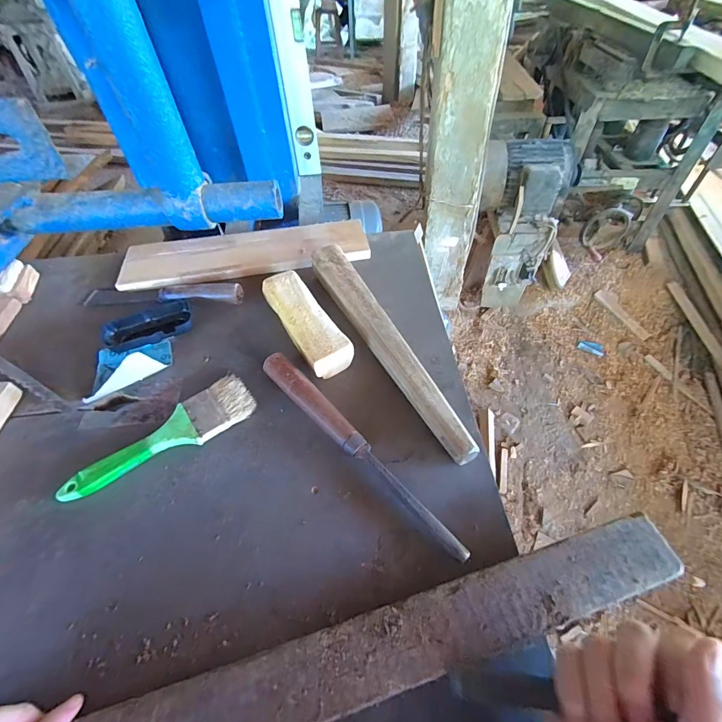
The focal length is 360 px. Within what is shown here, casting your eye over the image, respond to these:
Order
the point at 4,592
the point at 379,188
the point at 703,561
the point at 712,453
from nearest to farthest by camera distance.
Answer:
the point at 4,592, the point at 703,561, the point at 712,453, the point at 379,188

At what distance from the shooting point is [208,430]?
1.326 ft

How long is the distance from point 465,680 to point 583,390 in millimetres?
1274

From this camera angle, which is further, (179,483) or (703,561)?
(703,561)

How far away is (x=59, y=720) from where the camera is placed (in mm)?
259

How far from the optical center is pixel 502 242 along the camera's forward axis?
1220mm

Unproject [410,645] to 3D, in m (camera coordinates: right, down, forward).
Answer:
(0.038, 0.215, 0.273)

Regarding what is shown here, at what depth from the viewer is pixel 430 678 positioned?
26.0 cm

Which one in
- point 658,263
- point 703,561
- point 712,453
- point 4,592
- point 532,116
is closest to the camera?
point 4,592

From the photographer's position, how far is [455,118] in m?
0.90

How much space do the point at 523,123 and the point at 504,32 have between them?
58.1 cm

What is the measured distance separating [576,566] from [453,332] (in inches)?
46.65

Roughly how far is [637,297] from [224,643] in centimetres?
181.0

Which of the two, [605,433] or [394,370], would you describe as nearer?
[394,370]

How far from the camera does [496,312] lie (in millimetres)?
1513

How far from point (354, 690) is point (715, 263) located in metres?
1.95

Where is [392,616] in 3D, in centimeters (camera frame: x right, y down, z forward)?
(2.6, 20.1, 28.5)

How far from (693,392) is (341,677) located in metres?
1.54

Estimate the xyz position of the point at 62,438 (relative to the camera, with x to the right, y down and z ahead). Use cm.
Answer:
(-32.9, 8.6, 41.6)

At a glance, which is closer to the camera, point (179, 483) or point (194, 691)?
point (194, 691)

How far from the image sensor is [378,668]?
0.27 meters

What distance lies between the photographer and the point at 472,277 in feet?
4.92

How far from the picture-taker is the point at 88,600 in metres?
0.32
